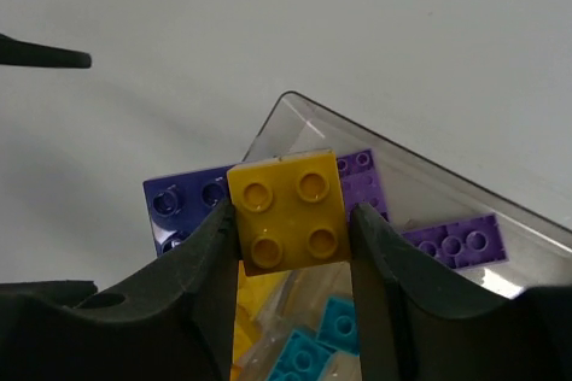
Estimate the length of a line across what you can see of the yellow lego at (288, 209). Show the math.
Actual size ~ 3.1 cm
Edge pixels: (279, 158), (298, 266)
Size in pixels = sqrt((298 - 279)**2 + (266 - 158)**2) = 110 px
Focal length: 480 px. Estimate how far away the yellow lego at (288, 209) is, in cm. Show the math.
Depth = focal length * actual size / size in pixels = 480 * 3.1 / 110 = 13.5 cm
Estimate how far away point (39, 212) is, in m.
0.45
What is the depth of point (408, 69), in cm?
37.0
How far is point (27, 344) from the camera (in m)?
0.04
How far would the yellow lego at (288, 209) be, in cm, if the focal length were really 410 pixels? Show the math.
Depth = focal length * actual size / size in pixels = 410 * 3.1 / 110 = 11.6 cm
